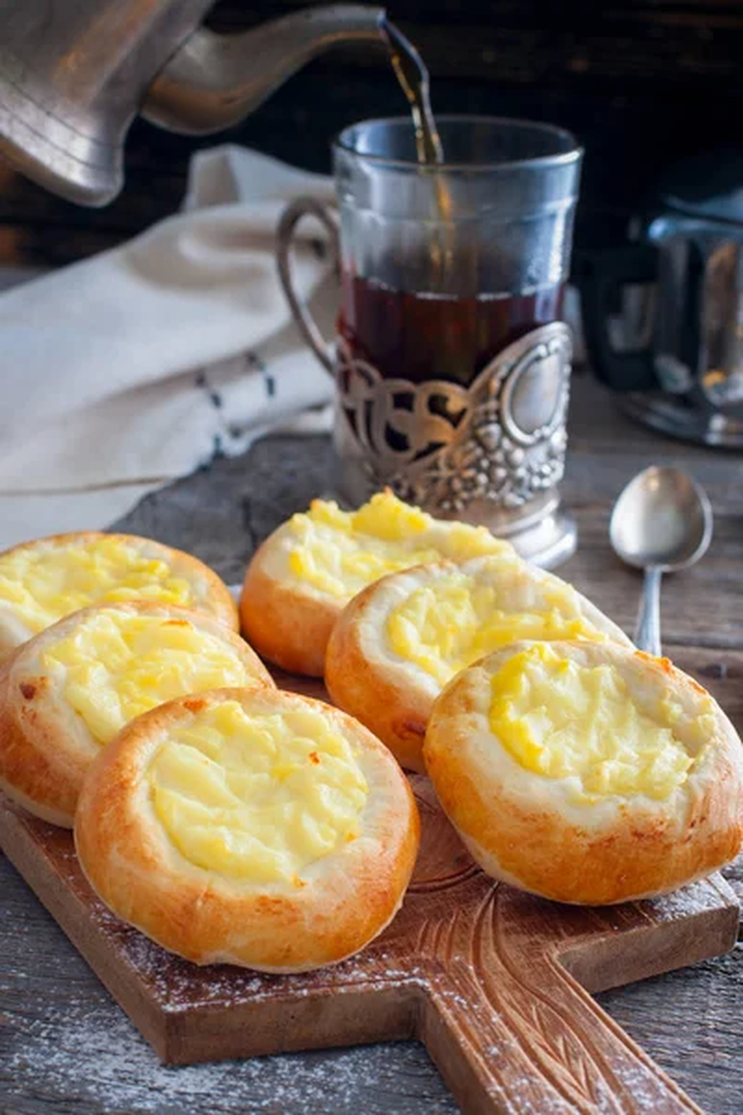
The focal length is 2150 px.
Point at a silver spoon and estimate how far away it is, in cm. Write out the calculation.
Position in the image: (660, 537)
Edge pixels: (645, 649), (669, 469)
Apparent size = sqrt((669 - 645)^2 + (649 - 469)^2) = 182 px
Real size: about 5.7 cm
Depth = focal length * real size / apparent size = 2150 * 5.7 / 182 = 67.3 cm
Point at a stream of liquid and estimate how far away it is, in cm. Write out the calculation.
Position in the image: (424, 142)
Edge pixels: (385, 19), (443, 287)
Apparent size = sqrt((443 - 385)^2 + (287 - 19)^2) = 274 px
Real size: about 8.0 cm
Depth = focal length * real size / apparent size = 2150 * 8.0 / 274 = 62.8 cm
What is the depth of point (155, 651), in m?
0.518
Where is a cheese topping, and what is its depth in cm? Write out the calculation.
Position in the image: (376, 543)
Edge pixels: (290, 550), (506, 543)
Apparent size = sqrt((506 - 290)^2 + (550 - 543)^2) = 216 px
Real size: about 5.8 cm
Depth = focal length * real size / apparent size = 2150 * 5.8 / 216 = 57.7 cm
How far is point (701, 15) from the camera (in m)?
0.784
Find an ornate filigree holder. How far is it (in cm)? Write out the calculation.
Position in the image: (467, 443)
Edge pixels: (337, 419), (563, 459)
Apparent size = sqrt((563 - 337)^2 + (459 - 419)^2) = 230 px
Real size: about 7.0 cm
Depth = focal length * real size / apparent size = 2150 * 7.0 / 230 = 65.4 cm
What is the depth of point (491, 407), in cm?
64.1
